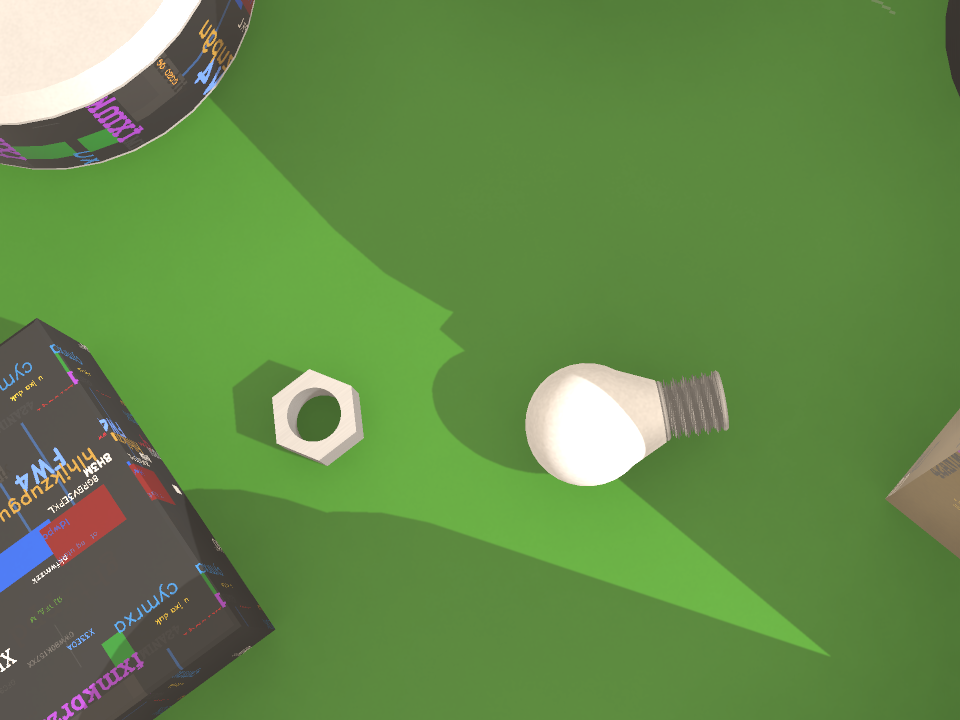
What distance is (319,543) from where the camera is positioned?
0.954 ft

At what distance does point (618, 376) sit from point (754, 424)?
32 millimetres

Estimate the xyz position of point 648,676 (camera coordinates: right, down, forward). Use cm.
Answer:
(3.2, 6.1, 27.9)

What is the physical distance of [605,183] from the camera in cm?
30.0

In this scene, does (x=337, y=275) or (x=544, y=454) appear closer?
(x=544, y=454)

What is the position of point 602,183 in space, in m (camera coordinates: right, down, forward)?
(0.025, -0.036, 0.300)

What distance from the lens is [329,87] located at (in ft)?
1.019

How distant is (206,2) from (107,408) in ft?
0.269

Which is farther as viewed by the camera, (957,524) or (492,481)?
(492,481)

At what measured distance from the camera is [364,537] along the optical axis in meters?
0.290

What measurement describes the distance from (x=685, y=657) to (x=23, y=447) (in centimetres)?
13.1

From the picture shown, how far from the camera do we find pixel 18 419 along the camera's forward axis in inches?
10.79

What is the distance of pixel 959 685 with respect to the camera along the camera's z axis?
0.895 ft

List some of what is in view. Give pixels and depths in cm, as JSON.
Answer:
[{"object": "nut", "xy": [293, 404], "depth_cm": 29.1}]

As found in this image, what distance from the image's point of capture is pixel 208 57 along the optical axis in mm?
299

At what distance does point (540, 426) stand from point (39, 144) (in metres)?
0.117

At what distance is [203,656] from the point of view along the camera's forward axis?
26.4 centimetres
